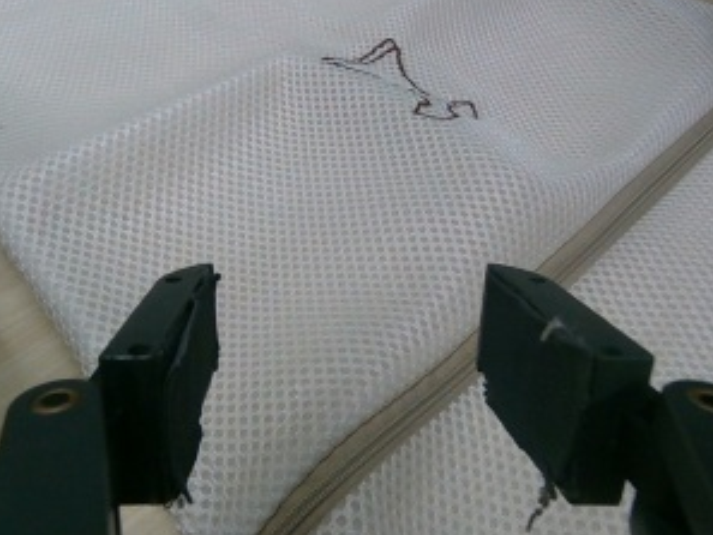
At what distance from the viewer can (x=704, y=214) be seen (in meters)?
0.22

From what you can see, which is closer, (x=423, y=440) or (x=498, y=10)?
(x=423, y=440)

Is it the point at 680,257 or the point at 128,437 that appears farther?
the point at 680,257

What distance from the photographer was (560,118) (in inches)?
10.04

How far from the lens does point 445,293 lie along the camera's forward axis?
18.6 cm

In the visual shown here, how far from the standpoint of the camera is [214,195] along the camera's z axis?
0.672 ft

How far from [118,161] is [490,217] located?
0.15 m

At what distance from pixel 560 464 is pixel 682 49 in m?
0.29

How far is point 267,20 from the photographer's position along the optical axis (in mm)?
292

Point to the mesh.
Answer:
(279, 159)

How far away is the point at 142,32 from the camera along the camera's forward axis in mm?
278

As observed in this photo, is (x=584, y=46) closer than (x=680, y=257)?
No

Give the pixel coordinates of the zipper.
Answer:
(471,363)

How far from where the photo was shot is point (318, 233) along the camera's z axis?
198 mm

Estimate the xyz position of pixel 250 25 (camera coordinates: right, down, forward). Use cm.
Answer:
(-6.0, -13.6, 28.8)

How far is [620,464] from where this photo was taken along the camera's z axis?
75 mm

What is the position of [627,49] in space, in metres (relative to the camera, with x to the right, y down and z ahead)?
(0.143, -0.116, 0.290)

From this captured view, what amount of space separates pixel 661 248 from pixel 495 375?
5.89 inches

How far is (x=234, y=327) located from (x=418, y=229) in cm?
7.8
